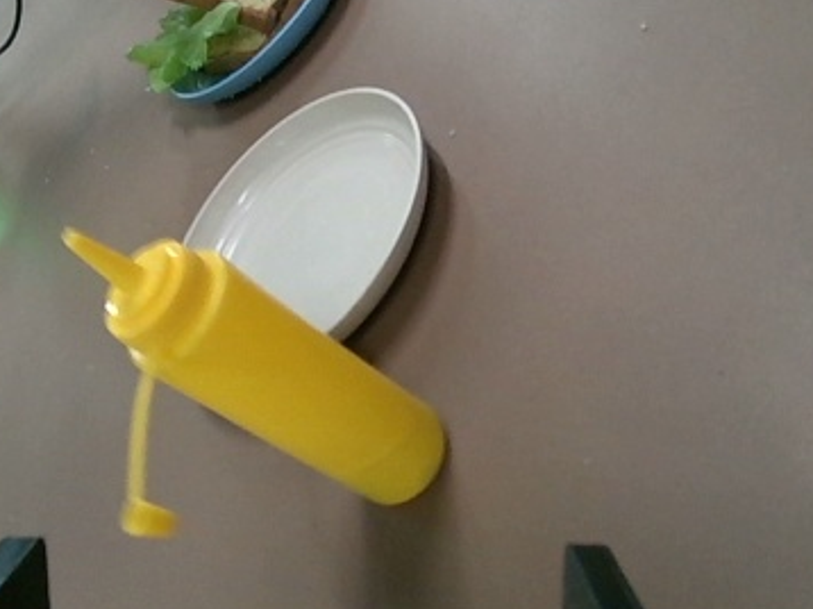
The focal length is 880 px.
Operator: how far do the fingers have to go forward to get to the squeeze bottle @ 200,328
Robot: 128 mm more.
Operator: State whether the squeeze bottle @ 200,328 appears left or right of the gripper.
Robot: It's left for the squeeze bottle @ 200,328.
